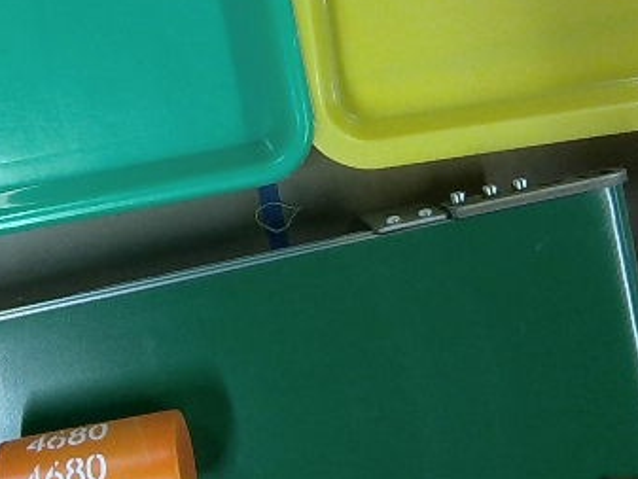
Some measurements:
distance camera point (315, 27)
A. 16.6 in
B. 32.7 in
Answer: A. 16.6 in
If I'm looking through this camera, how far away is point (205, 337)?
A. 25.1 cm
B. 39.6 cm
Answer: B. 39.6 cm
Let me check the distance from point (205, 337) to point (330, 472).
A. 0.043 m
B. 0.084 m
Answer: B. 0.084 m
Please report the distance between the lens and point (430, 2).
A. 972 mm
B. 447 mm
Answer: B. 447 mm
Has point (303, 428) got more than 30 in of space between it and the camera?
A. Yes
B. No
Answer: B. No
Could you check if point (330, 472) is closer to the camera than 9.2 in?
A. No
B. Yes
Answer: A. No
